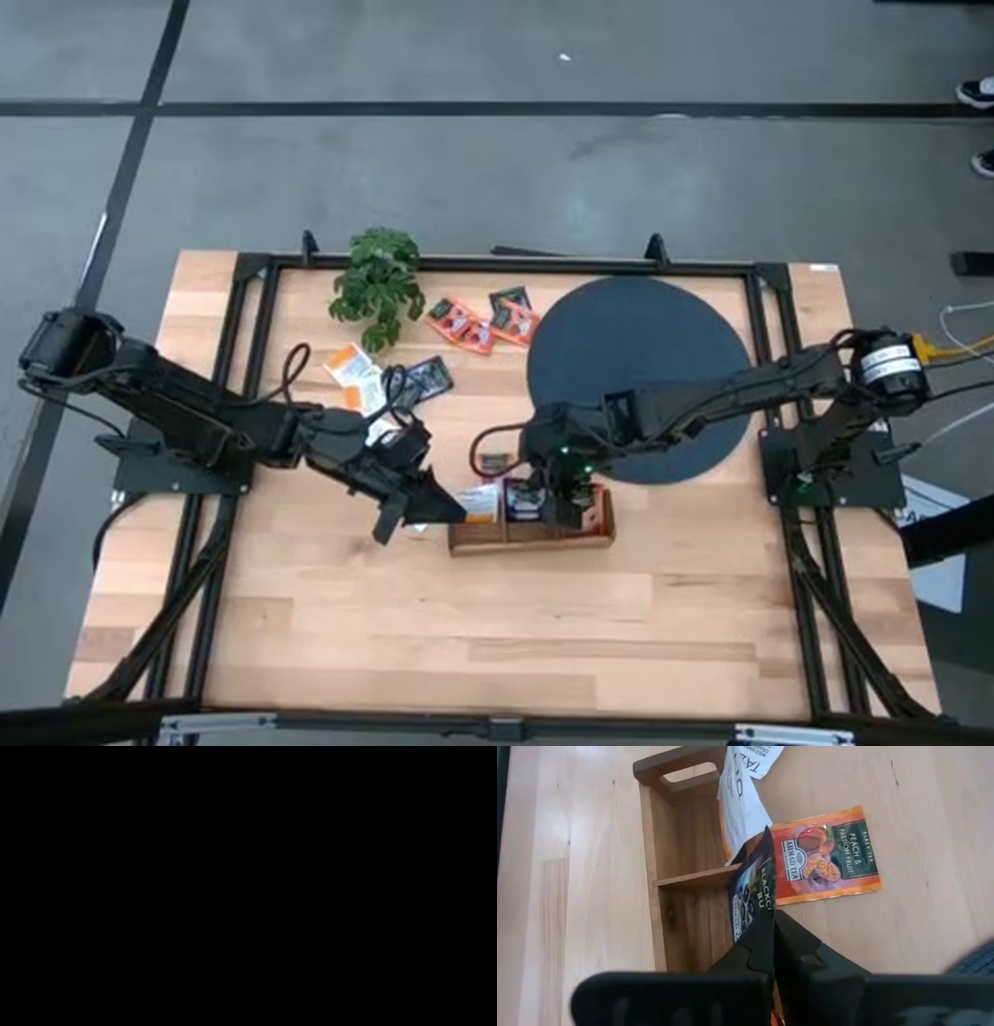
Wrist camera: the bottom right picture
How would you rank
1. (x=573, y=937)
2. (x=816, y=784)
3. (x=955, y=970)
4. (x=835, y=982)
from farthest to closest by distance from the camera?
(x=573, y=937) > (x=816, y=784) > (x=955, y=970) > (x=835, y=982)

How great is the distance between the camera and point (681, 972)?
6.81 inches

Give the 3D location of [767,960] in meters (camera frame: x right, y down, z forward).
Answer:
(0.006, 0.020, 0.066)

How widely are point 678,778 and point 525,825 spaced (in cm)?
18.1

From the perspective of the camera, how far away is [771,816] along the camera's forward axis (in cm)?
20.9

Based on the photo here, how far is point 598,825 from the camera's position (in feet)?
0.805

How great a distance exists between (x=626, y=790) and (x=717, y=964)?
0.240 m

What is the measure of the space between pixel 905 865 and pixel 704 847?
15.3 cm

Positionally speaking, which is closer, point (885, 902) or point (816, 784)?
point (885, 902)

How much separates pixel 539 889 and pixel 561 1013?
122 mm

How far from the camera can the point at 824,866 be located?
0.190 metres

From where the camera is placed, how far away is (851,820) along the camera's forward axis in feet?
0.633

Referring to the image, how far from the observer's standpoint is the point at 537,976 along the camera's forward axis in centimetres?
23.1

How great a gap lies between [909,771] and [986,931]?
0.413 feet

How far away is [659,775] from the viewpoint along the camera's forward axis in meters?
0.173

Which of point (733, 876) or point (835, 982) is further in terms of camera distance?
point (733, 876)

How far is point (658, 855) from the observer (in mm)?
174

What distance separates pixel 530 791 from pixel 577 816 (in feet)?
0.247

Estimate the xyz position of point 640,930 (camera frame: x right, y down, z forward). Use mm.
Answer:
(-89, 39, 217)

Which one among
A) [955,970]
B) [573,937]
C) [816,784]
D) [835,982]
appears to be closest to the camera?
[835,982]

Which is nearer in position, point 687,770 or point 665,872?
point 665,872

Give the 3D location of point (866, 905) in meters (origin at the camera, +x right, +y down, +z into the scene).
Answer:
(0.090, 0.014, 0.182)

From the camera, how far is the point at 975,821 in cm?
17.6
